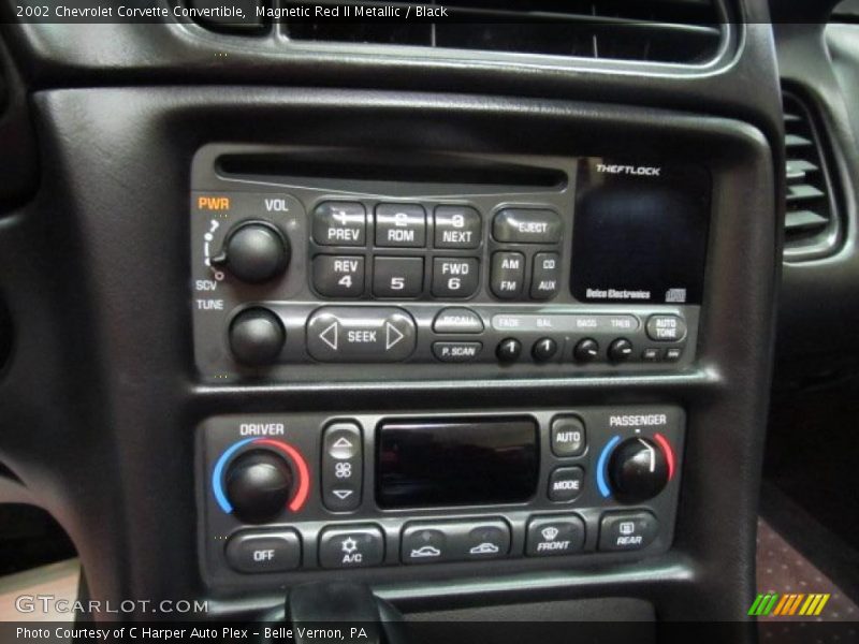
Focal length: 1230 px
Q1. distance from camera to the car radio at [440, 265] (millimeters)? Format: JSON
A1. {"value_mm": 474}

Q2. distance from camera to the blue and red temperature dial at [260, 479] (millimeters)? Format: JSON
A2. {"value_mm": 468}

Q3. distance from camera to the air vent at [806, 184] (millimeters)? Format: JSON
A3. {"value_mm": 652}

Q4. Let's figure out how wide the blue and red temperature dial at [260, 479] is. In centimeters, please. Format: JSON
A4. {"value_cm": 3.8}

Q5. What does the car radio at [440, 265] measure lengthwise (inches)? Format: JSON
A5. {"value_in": 7.8}

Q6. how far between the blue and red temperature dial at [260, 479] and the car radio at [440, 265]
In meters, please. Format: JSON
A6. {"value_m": 0.107}

